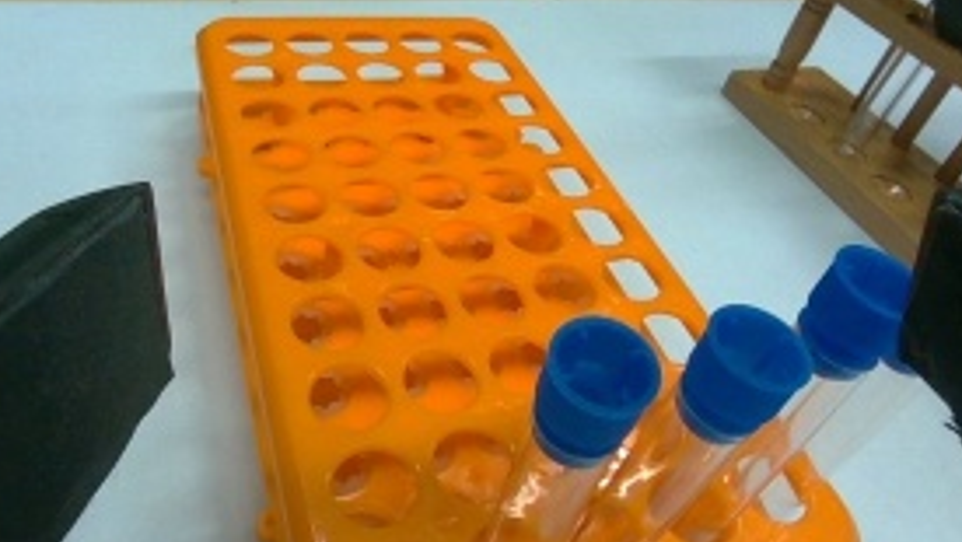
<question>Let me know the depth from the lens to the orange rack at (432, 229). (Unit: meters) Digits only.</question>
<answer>0.223</answer>
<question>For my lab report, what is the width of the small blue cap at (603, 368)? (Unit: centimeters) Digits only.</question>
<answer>1.4</answer>
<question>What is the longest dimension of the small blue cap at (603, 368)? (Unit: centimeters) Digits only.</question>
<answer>2.1</answer>
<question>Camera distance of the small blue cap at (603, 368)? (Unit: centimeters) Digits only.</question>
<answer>10.9</answer>
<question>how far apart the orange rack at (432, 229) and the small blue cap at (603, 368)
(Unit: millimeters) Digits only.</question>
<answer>118</answer>
